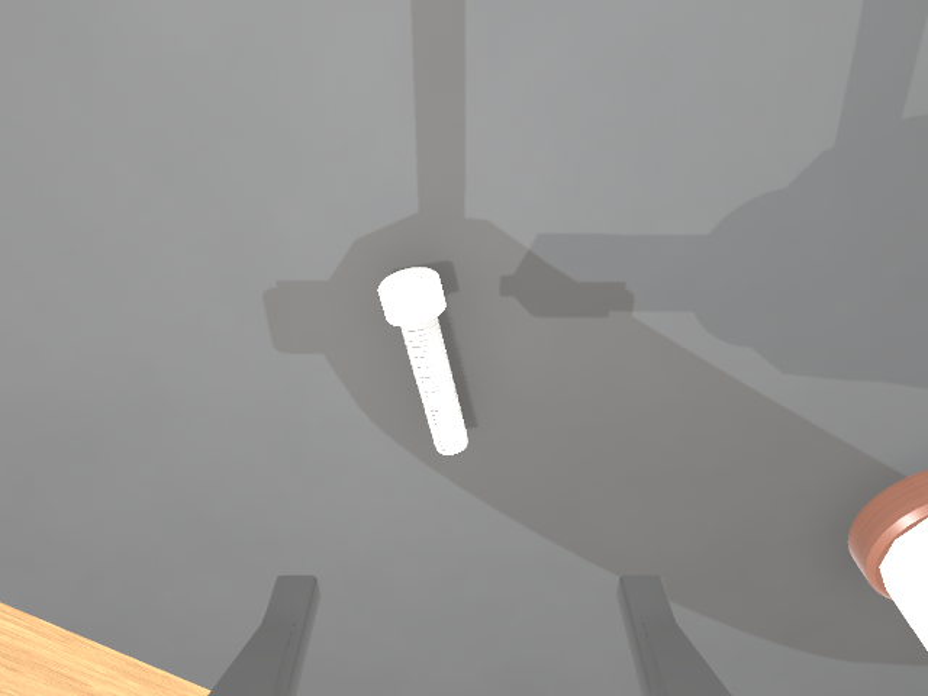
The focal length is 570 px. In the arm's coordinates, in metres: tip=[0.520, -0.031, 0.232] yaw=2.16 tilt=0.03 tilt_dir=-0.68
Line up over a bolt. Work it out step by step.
Bolt: at (427, 350)
Where the gripper would land: (475, 296)
Error right in the picture ≈ -0.019 m
Error up in the picture ≈ -0.014 m
Picture right, in the arm's axes = (cos(yaw), sin(yaw)) = (cos(2.16), sin(2.16)) = (-0.556, 0.831)
Picture up, in the arm's axes = (-sin(yaw), cos(yaw)) = (-0.831, -0.556)
Move = error right × picture right + error up × picture up = -0.019 × (-0.556, 0.831) + (-0.014) × (-0.831, -0.556) = (0.022, -0.008) m
Goal = tip + move = (0.520, -0.031) + (0.022, -0.008) = (0.542, -0.039) m
Distance to move = √(0.022² + (-0.008)²) = 0.023 m
Already lined up (within 0.02 m)? 0.023 ≥ 0.02, so no
